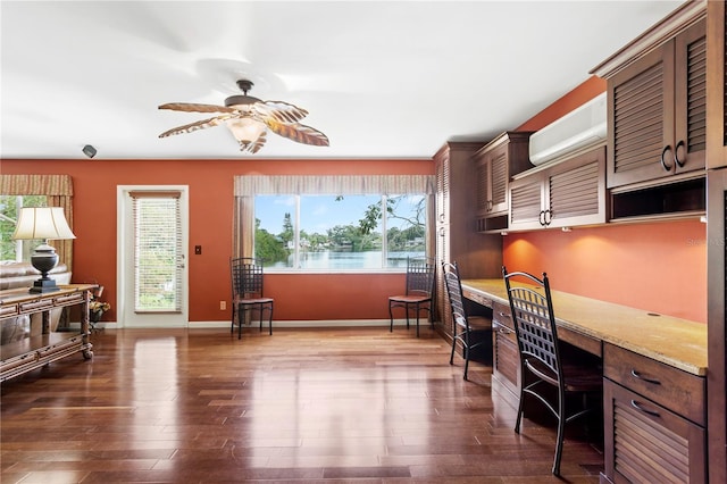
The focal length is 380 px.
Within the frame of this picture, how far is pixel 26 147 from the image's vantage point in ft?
15.7

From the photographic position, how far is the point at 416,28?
7.34ft

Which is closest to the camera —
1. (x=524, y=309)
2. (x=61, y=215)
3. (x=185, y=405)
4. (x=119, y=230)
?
(x=524, y=309)

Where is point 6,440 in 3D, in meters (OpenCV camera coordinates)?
(-2.22, 1.23, 2.39)

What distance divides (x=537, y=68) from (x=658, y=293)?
169cm

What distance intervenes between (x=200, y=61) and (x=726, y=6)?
2704 millimetres

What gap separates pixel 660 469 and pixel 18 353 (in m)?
4.36

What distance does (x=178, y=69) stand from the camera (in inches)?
107

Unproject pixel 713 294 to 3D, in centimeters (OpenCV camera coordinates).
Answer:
(123, 18, 135)

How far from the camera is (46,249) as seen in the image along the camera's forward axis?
371 centimetres

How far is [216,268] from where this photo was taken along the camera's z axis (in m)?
5.53

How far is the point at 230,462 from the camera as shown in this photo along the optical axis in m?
2.14

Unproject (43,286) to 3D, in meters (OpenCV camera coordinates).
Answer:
(-2.99, 0.42, 3.60)

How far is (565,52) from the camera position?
2.50 meters

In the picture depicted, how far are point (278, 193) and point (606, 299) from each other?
4.16m

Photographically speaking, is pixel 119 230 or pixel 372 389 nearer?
pixel 372 389

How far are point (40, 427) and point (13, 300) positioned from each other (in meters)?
1.20

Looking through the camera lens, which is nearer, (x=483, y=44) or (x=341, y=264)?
(x=483, y=44)

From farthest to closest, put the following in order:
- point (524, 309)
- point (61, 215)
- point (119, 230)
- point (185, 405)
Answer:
point (119, 230), point (61, 215), point (185, 405), point (524, 309)

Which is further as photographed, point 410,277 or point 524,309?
point 410,277

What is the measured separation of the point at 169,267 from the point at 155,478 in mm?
4034

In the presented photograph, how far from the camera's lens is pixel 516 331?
2461 mm

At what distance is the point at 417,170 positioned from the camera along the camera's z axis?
561cm
